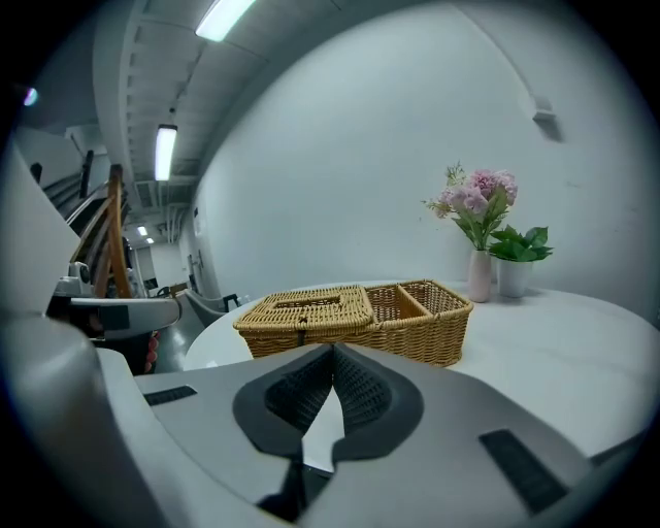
| depth reading for the box located at 351,316 | 18 cm |
| farther of the point at 426,299 and the point at 381,258 | the point at 381,258 |
| the point at 205,187 depth (from camera) | 180 cm |
| nearest to cam (the point at 264,276|the point at 407,245) | the point at 407,245 |
| the point at 210,258 distance from viewpoint | 212 cm |
| the point at 459,290 camera range | 40 cm |
